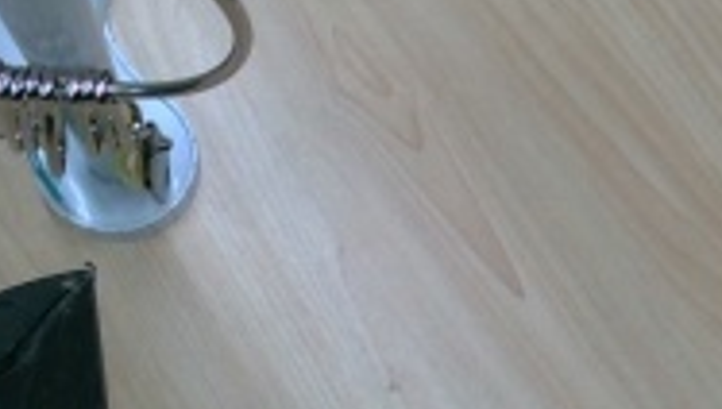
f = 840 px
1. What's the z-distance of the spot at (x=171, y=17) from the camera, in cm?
approx. 33.7 cm
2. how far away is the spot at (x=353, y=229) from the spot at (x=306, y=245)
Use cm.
approx. 1.9 cm
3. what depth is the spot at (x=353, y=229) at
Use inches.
approx. 12.9 in
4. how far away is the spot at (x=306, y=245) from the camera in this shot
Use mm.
approx. 322 mm
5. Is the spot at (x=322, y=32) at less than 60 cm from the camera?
yes
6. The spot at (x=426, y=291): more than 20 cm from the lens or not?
yes
